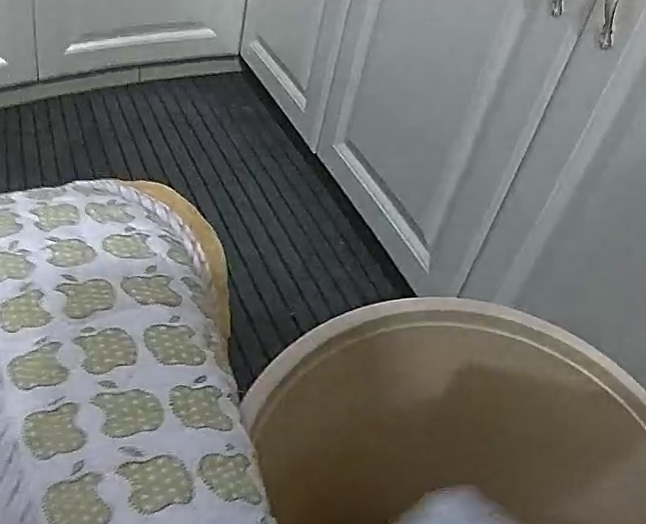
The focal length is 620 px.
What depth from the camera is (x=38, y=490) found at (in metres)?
0.15

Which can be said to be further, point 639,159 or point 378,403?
point 639,159

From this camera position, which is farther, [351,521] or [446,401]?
[351,521]

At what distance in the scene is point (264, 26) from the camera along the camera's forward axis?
4.208 feet

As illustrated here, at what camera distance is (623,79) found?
0.52m

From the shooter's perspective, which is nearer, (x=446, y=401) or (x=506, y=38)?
(x=446, y=401)

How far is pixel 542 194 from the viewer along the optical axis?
65.0 centimetres

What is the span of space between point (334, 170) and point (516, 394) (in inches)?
30.59

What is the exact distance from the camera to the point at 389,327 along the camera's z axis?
0.32 m

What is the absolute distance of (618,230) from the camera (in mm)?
559

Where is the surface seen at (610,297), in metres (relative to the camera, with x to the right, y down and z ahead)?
(0.289, 0.025, 0.578)

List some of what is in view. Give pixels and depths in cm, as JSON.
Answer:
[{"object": "quilt-covered seat", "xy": [145, 400], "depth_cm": 18.1}]

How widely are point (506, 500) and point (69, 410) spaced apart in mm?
332

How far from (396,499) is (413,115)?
22.69 inches

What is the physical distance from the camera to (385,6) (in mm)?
861

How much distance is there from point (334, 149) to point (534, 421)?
30.86 inches

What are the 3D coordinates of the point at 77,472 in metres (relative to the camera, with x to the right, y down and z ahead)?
(-0.071, 0.058, 0.160)

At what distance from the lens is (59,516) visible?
150mm
